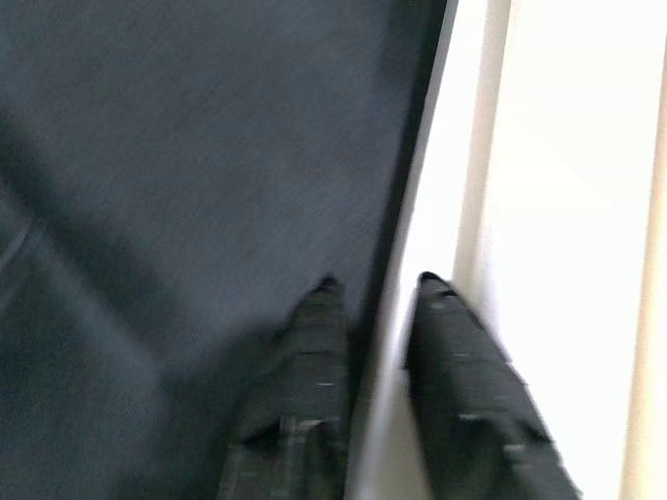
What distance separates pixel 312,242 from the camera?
0.117 metres
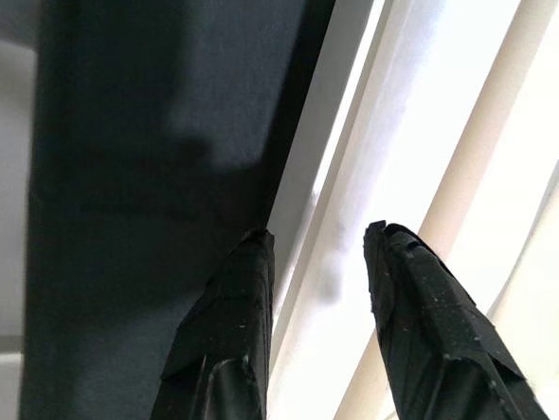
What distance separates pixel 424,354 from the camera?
0.068 metres
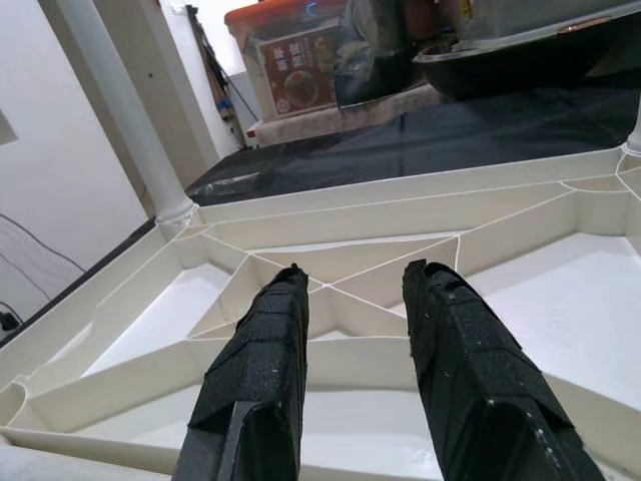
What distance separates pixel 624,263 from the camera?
0.271 metres
